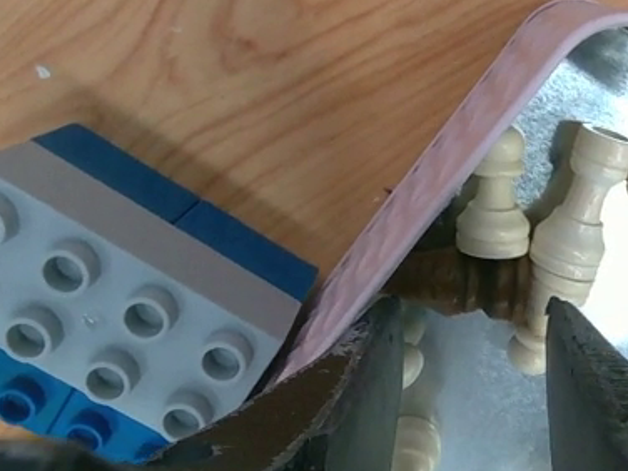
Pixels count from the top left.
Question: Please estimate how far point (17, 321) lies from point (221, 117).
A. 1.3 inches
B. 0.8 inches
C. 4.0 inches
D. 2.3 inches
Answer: D.

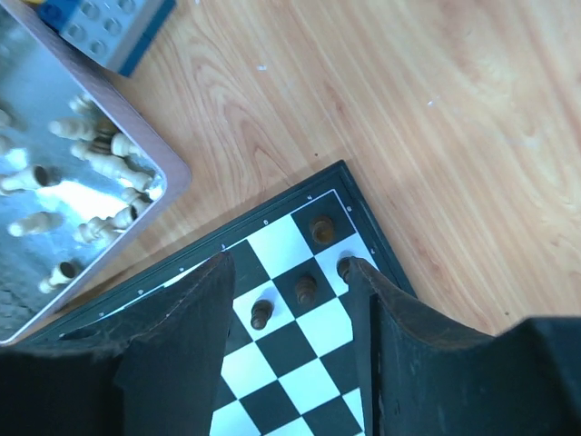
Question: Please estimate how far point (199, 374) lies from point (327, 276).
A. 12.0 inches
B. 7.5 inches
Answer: B.

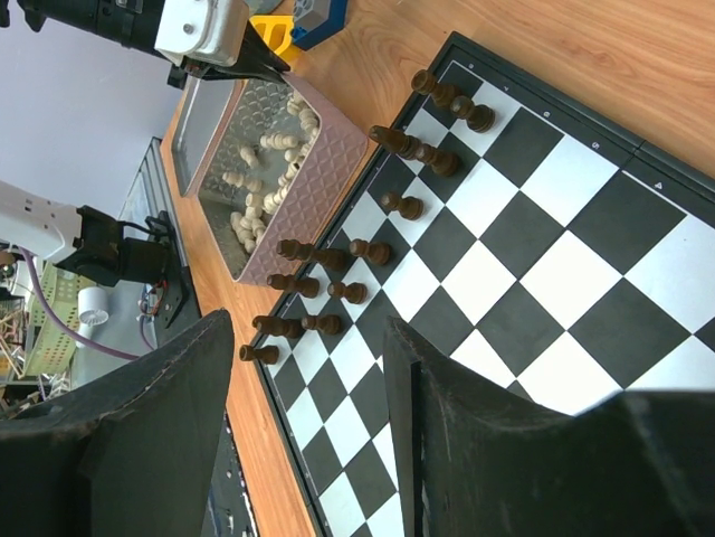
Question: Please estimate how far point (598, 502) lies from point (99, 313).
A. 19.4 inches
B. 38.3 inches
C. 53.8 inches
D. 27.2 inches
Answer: B.

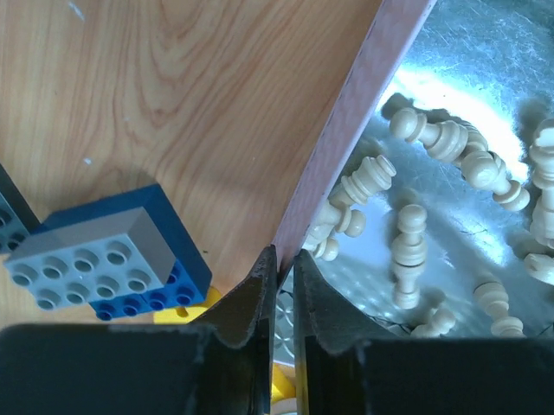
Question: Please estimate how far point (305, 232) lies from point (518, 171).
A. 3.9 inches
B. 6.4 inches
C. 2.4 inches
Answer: A.

